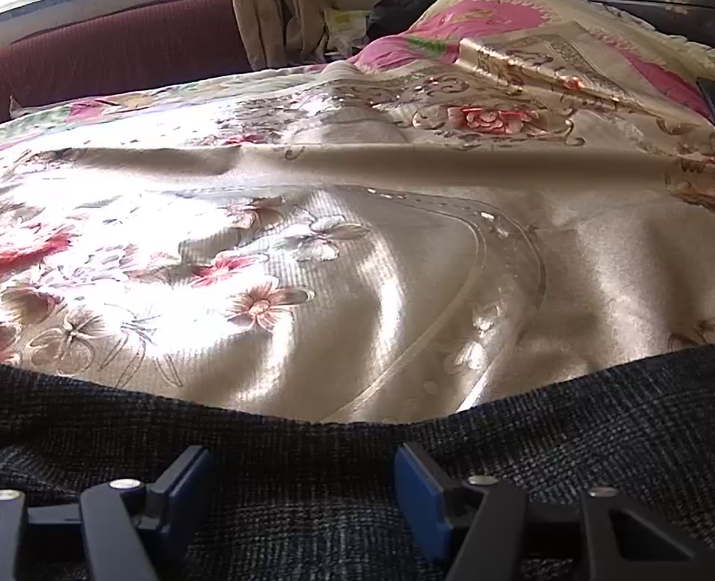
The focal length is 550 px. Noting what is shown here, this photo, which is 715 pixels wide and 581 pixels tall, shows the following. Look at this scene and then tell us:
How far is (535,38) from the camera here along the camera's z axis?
68.1 centimetres

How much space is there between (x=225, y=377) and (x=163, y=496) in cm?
9.9

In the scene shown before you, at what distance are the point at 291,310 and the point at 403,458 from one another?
0.360 ft

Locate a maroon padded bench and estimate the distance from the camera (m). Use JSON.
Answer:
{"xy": [73, 61], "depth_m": 1.777}

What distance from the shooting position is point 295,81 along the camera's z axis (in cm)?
84.8

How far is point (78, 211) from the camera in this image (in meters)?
0.373

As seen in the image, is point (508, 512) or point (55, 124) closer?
point (508, 512)

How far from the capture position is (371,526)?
13.8cm

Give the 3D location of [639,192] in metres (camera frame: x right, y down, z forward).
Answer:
(0.187, -0.067, 0.328)

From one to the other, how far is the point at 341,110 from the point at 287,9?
1.666 meters

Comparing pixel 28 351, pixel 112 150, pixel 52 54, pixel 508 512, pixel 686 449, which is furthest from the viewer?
pixel 52 54

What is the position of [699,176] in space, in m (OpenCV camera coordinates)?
(0.244, -0.084, 0.333)

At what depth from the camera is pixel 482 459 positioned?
157 millimetres

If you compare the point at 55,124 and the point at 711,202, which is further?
the point at 55,124

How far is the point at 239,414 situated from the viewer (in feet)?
0.544

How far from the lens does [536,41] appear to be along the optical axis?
0.676 m

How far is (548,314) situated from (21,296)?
10.08 inches

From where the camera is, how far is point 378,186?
0.382 metres
